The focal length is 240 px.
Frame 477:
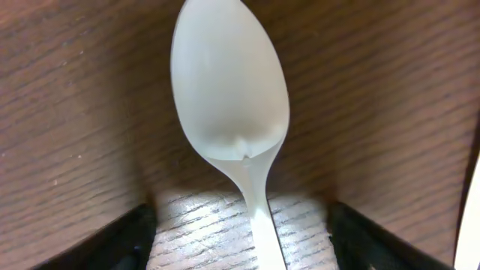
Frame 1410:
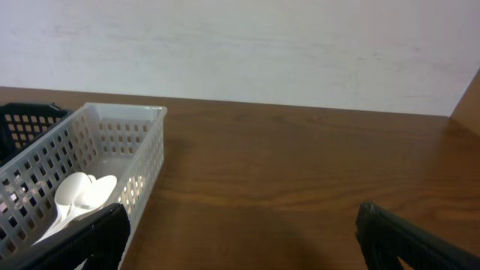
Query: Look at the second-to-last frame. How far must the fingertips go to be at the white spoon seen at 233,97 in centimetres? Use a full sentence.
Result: The straight-line distance between the gripper tips and the white spoon seen at 233,97 is 4.8 cm.
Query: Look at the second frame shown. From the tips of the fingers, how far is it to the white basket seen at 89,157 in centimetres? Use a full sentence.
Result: The distance separating the white basket seen at 89,157 from the fingertips is 35.2 cm.
